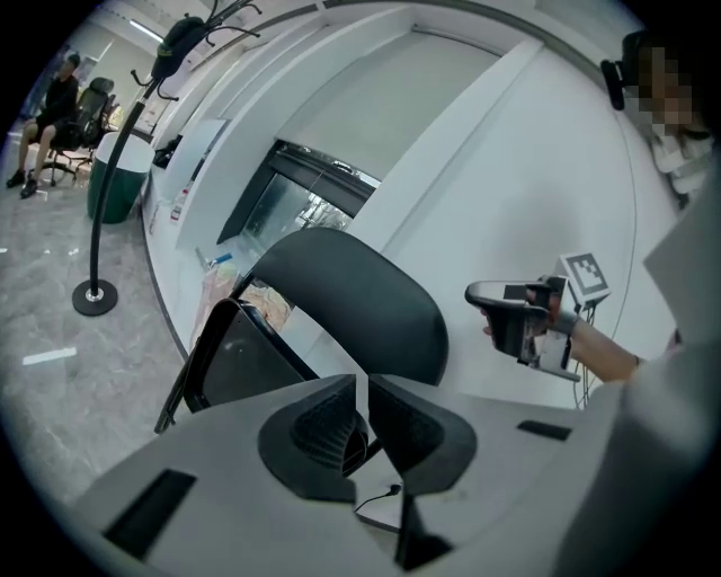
Input: Estimate how far from the lens pixel (x=247, y=175) is.
Output: 69.6cm.
Input: Camera-to-pixel (x=465, y=376) range?
Output: 33.0cm.
Input: how far between pixel (x=479, y=371) and pixel (x=477, y=258)
Output: 25.4cm.
Input: what is distance between pixel (x=361, y=340) and pixel (x=465, y=376)
Output: 26.3cm.
Input: Is pixel (x=390, y=277) more distant from the camera than 10cm? Yes or no?
Output: Yes.
Input: In this picture, how far from the camera is pixel (x=357, y=347)?
Output: 30.1cm.
